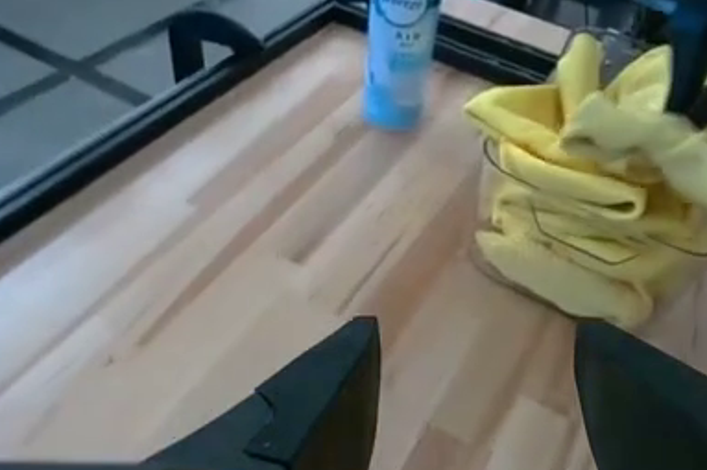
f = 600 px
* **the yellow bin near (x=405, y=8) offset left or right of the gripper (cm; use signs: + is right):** -3.2
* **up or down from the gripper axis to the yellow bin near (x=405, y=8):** up
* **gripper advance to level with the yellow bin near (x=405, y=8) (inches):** 16.7
